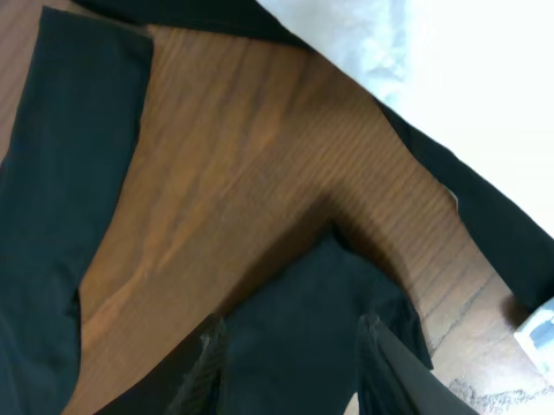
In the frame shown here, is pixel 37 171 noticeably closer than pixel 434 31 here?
No

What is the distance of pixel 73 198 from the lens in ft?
0.979

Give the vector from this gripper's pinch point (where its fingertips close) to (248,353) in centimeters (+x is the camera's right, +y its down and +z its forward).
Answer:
(-2.2, 6.3, 15.7)

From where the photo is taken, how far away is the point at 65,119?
0.296 metres

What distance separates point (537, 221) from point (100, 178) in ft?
0.934

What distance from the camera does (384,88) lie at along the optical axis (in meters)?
0.198

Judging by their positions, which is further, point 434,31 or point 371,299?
point 371,299

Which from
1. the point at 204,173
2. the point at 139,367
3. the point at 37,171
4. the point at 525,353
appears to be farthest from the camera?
the point at 37,171

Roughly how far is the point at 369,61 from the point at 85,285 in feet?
0.867

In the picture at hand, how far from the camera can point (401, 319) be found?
0.709ft

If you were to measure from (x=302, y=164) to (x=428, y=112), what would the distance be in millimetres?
80

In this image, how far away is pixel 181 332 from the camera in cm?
27.3

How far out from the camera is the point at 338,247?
0.747 feet

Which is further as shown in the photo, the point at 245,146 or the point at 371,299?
the point at 245,146

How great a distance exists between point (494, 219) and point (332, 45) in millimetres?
128

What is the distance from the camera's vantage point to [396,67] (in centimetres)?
19.5

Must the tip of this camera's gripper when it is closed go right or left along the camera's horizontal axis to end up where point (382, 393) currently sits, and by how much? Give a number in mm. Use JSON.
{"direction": "right", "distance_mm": 17}

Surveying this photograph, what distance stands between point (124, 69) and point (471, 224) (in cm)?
25.4

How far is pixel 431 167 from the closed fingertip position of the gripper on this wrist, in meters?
0.143

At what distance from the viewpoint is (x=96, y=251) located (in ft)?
0.966

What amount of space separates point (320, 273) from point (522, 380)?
0.126m

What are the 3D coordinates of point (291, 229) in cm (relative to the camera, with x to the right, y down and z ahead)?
(1.0, 1.4, 24.0)

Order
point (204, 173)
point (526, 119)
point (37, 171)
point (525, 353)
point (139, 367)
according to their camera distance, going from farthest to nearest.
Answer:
1. point (37, 171)
2. point (139, 367)
3. point (204, 173)
4. point (525, 353)
5. point (526, 119)

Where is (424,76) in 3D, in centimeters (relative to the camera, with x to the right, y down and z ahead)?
(7.6, -6.8, 19.0)

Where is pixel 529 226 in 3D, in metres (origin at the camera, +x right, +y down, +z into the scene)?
(0.124, 0.009, 0.178)

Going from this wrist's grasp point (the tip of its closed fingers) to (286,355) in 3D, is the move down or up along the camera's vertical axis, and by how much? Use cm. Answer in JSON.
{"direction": "down", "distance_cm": 6.2}

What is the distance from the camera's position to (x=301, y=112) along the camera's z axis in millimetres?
234
